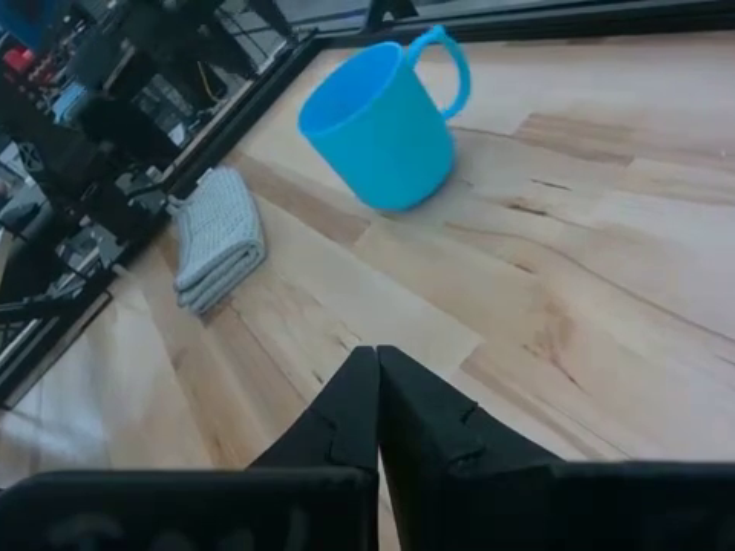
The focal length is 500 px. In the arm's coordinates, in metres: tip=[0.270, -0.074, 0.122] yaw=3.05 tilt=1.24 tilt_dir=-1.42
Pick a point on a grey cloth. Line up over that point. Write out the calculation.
Grey cloth: pixel (219, 224)
Spot straight below the gripper: (565, 547)
Gap right in the image ≈ -0.227 m
Gap up in the image ≈ 0.339 m
Image right, in the arm's axes = (cos(yaw), sin(yaw)) = (cos(3.05), sin(3.05)) = (-0.996, 0.091)
Image up, in the arm's axes = (-sin(yaw), cos(yaw)) = (-0.091, -0.996)
Move = gap right × image right + gap up × image up = -0.227 × (-0.996, 0.091) + 0.339 × (-0.091, -0.996) = (0.195, -0.358) m
Target = tip + move = (0.270, -0.074) + (0.195, -0.358) = (0.465, -0.432) m
Distance to move = √(0.195² + (-0.358)²) = 0.408 m
Lined up before the move (within 0.02 m)? 0.408 ≥ 0.02, so no
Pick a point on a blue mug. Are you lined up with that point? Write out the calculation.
Blue mug: pixel (372, 121)
Spot straight below the gripper: (565, 547)
Gap right in the image ≈ -0.018 m
Gap up in the image ≈ 0.230 m
Image right, in the arm's axes = (cos(yaw), sin(yaw)) = (cos(3.05), sin(3.05)) = (-0.996, 0.091)
Image up, in the arm's axes = (-sin(yaw), cos(yaw)) = (-0.091, -0.996)
Move = gap right × image right + gap up × image up = -0.018 × (-0.996, 0.091) + 0.230 × (-0.091, -0.996) = (-0.003, -0.231) m
Target = tip + move = (0.270, -0.074) + (-0.003, -0.231) = (0.267, -0.305) m
Distance to move = √((-0.003)² + (-0.231)²) = 0.231 m
Lined up (within 0.02 m)? 0.231 ≥ 0.02, so no
